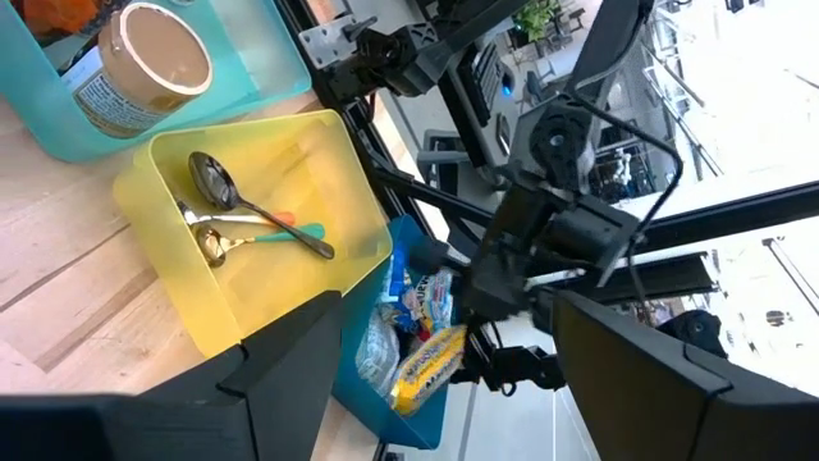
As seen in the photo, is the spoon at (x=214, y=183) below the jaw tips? no
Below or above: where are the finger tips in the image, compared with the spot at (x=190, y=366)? above
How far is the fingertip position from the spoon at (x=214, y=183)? approximately 0.31 metres
